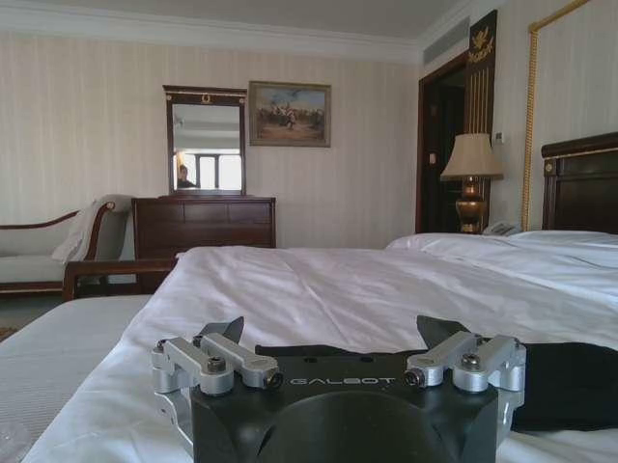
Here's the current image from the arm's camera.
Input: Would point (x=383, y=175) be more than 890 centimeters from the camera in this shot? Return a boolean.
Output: false
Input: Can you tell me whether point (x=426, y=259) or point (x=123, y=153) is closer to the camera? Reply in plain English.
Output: Comparing point (x=426, y=259) and point (x=123, y=153), the smaller distance from the camera belongs to point (x=426, y=259).
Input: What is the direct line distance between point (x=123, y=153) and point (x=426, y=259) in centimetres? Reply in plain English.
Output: The vector from point (x=123, y=153) to point (x=426, y=259) has a length of 307 centimeters.
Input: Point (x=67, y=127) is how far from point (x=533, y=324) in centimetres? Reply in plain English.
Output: The real-world distance between point (x=533, y=324) and point (x=67, y=127) is approximately 384 centimeters.
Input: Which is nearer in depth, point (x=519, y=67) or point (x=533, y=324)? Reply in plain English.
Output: For point (x=519, y=67) versus point (x=533, y=324), closer to the camera is point (x=533, y=324).
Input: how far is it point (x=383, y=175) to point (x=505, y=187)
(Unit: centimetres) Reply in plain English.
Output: The actual distance between point (x=383, y=175) and point (x=505, y=187) is close to 144 centimeters.
